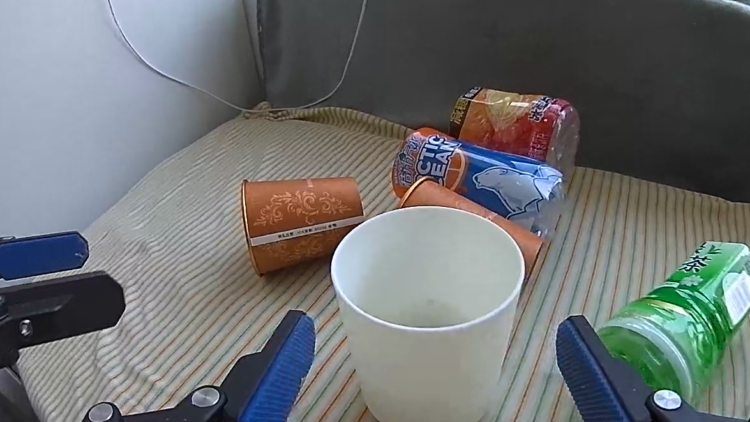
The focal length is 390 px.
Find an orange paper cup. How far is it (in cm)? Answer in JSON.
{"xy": [296, 220], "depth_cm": 24.9}
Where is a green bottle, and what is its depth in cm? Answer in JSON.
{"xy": [676, 332], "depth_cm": 14.0}
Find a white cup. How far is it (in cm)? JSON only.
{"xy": [427, 284], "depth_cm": 18.5}
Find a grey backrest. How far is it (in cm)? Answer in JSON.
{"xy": [693, 90], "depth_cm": 30.9}
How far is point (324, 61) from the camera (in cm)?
48.3
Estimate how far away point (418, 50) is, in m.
0.414
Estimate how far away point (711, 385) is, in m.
0.171
